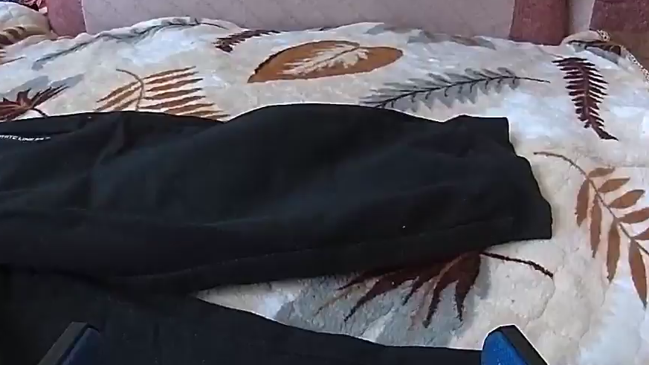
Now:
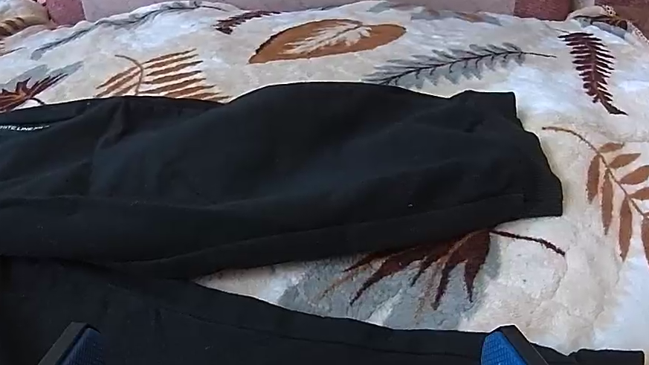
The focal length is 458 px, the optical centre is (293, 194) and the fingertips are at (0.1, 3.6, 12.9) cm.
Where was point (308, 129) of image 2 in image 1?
[303, 149]
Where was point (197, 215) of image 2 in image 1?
[189, 228]
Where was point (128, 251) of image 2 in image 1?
[122, 263]
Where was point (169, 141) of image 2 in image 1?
[168, 158]
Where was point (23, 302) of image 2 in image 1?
[23, 312]
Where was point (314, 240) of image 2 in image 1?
[308, 259]
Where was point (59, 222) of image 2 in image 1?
[60, 234]
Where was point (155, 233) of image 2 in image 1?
[148, 245]
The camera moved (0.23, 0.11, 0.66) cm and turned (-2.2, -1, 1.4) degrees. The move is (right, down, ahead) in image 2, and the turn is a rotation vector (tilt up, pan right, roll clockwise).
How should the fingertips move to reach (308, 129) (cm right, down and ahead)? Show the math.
In image 1: (303, 149)
Lens distortion: small
With the camera's turn undone = (303, 149) rotated by (2.2, 1, -1.4) degrees = (310, 131)
Parallax in x = 310 − 308 = 2 px, too small to triangulate
Depth ≈ 27.6 cm
Right of the camera = (x − centre x) × depth ÷ focal length = (308 − 293) × 27.6 ÷ 458 = 0.9 cm
Down from the camera = (y − centre y) × depth ÷ focal length = (129 − 194) × 27.6 ÷ 458 = -3.9 cm
From the fingertips = (right, down, depth) − fingertips = (0.9, -3.9, 27.6) − (0.1, 3.6, 12.9) = (0.8, -7.5, 14.7) cm
Between the fingers? no
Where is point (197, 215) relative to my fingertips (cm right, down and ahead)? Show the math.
In image 1: (189, 228)
Lens distortion: small
With the camera's turn undone = (189, 228) rotated by (2.2, 1, -1.4) degrees = (198, 213)
Parallax in y = 213 − 215 = -2 px, too small to triangulate
Depth ≈ 19.6 cm
Right of the camera = (x − centre x) × depth ÷ focal length = (197 − 293) × 19.6 ÷ 458 = -4.1 cm
Down from the camera = (y − centre y) × depth ÷ focal length = (215 − 194) × 19.6 ÷ 458 = 0.9 cm
From the fingertips = (right, down, depth) − fingertips = (-4.1, 0.9, 19.6) − (0.1, 3.6, 12.9) = (-4.2, -2.7, 6.7) cm
Between the fingers? no
